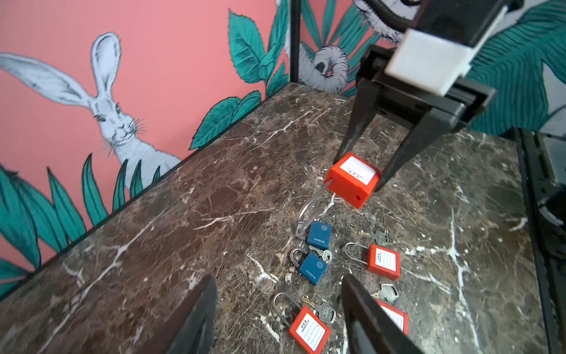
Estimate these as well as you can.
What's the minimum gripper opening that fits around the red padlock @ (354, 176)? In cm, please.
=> Approximately 3.8 centimeters
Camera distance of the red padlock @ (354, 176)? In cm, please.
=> Approximately 17.6 centimeters
